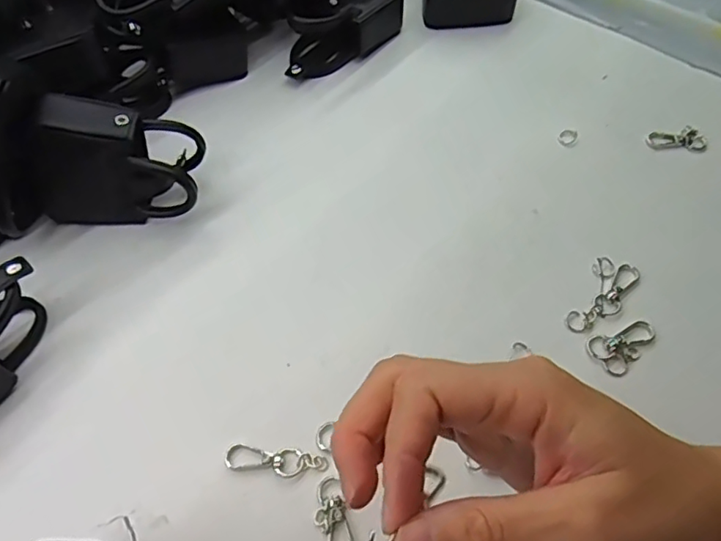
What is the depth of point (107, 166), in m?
0.344
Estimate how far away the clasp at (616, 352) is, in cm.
32.7
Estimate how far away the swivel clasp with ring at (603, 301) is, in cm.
34.3
